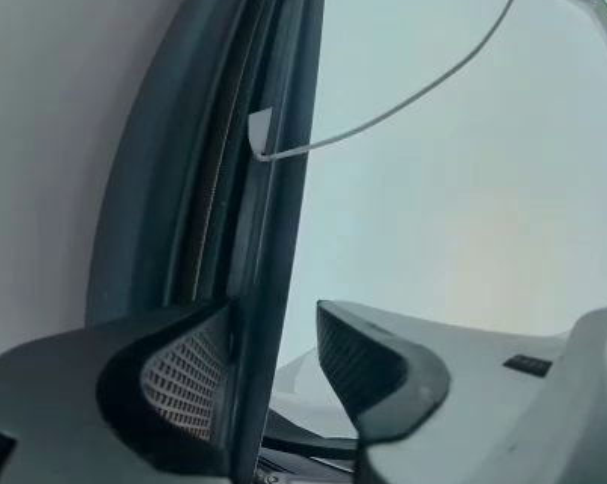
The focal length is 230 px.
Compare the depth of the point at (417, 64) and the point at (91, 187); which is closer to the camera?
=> point at (91, 187)
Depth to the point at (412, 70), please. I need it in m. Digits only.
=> 0.204
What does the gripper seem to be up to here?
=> Possibly reaching for the dark frame's edge
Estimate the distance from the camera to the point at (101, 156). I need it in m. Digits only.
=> 0.146
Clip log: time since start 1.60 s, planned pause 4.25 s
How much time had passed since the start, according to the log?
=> 1.60 s
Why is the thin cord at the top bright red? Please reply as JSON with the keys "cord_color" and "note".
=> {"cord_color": "pale grey", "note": "The thin cord isn't bright red; it looks pale grey or whitish."}
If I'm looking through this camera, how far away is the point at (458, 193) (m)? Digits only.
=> 0.207
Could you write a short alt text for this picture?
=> Two gripper fingers with textured pads reach toward a dark, curved frame edge beside a pale surface with a thin cord.
